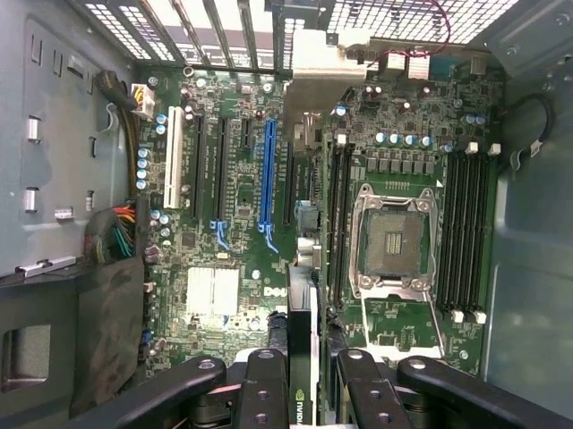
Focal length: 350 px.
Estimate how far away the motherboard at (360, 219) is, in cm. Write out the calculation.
True size ≈ 30.4 cm
Edge pixels: (151, 221), (492, 219)
Apparent size = √((492 − 151)² + (221 − 219)²) = 341 px
Depth = focal length × true size ÷ apparent size = 350 × 30.4 ÷ 341 = 31.2 cm
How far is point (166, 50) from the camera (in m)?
0.275
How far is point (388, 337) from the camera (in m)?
0.322
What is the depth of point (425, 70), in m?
0.282
